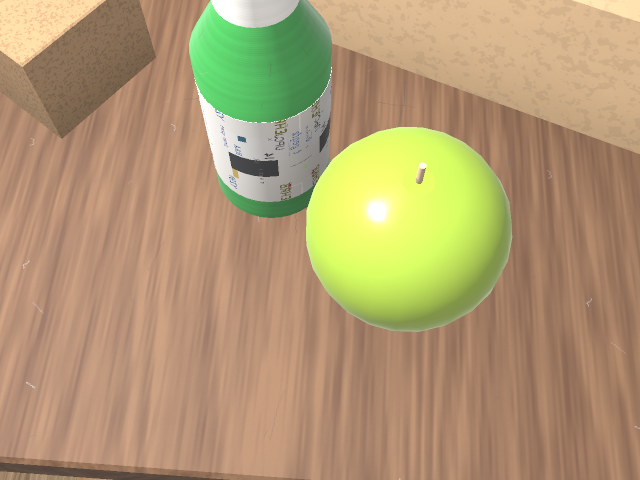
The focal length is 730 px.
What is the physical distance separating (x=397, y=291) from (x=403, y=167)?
0.044 metres

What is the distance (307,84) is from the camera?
25.9 centimetres

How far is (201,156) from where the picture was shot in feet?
1.142

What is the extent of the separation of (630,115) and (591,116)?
0.058 feet

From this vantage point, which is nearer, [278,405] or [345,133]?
[278,405]

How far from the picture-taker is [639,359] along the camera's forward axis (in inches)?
12.00

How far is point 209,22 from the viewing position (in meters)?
0.250

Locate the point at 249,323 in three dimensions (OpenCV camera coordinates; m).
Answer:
(-0.030, 0.035, 0.311)

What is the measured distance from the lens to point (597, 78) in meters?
0.322

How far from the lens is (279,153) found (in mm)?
287

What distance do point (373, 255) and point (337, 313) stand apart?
0.213 ft

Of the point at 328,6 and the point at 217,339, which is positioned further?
the point at 328,6

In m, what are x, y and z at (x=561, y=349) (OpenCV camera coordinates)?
(0.101, 0.046, 0.307)

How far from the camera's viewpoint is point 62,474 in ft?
1.004

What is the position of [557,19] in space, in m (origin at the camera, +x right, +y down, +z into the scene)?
(0.098, -0.091, 0.304)

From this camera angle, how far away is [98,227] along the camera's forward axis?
1.086 ft

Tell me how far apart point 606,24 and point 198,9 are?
0.675 feet

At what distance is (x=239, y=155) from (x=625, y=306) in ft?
0.578

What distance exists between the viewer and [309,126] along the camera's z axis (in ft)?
0.924

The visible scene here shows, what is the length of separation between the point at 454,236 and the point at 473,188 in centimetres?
2.0

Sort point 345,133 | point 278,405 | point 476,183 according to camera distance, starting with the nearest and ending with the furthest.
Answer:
1. point 476,183
2. point 278,405
3. point 345,133

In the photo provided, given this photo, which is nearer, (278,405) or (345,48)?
(278,405)

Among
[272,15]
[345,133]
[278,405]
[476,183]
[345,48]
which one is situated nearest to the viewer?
[272,15]
